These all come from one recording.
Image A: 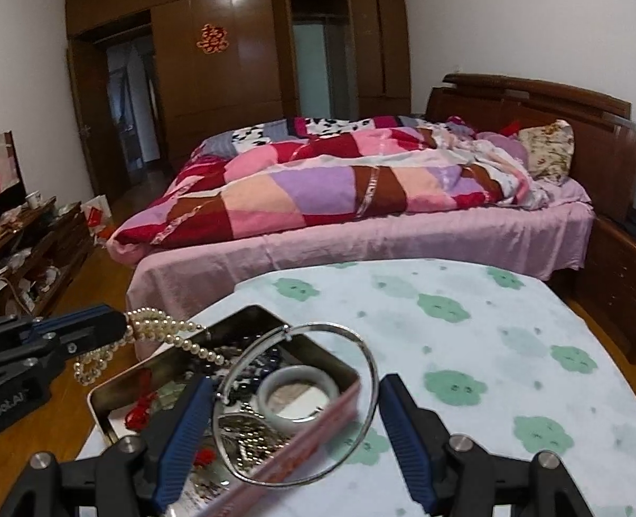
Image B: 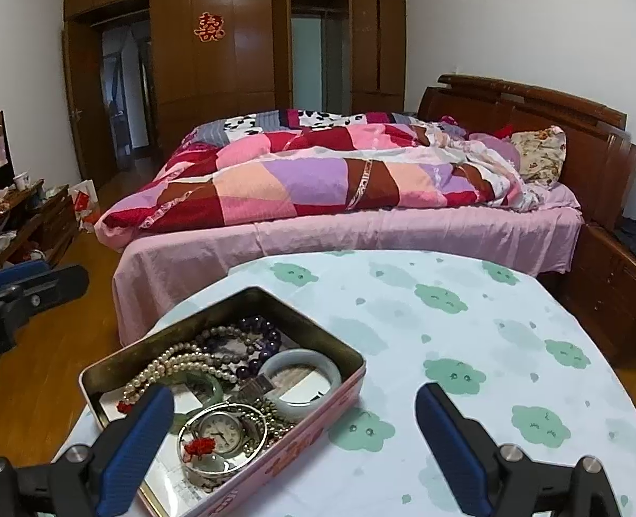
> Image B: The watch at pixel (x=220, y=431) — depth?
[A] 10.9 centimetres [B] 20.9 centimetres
[B]
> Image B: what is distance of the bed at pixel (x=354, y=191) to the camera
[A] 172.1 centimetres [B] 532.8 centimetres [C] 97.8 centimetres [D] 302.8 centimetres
[C]
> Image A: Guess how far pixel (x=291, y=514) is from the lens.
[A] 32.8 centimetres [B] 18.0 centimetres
[B]
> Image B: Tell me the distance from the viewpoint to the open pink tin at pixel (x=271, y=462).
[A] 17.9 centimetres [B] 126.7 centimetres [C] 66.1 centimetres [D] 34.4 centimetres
[A]
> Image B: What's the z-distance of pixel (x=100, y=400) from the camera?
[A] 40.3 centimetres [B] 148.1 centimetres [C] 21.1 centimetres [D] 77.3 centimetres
[C]
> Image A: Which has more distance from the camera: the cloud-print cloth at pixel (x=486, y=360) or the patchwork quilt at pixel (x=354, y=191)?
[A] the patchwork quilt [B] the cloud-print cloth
[A]
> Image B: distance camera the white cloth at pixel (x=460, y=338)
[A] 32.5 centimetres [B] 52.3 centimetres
[A]
